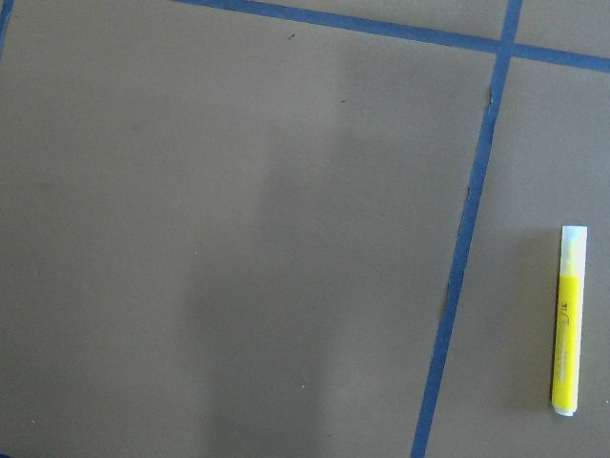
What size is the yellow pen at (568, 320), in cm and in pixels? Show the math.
Actual size ≈ 13.2 cm
Opposite edges: (563, 415), (574, 226)
Size in pixels = √((574 − 563)² + (415 − 226)²) = 189 px
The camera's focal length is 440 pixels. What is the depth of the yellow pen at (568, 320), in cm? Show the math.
Distance = focal length × actual size / size in pixels = 440 × 13.2 / 189 = 30.7 cm
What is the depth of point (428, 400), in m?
0.32
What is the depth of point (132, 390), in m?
0.35
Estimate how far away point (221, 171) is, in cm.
34.4
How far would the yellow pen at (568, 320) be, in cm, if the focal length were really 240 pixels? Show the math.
Distance = focal length × actual size / size in pixels = 240 × 13.2 / 189 = 16.8 cm
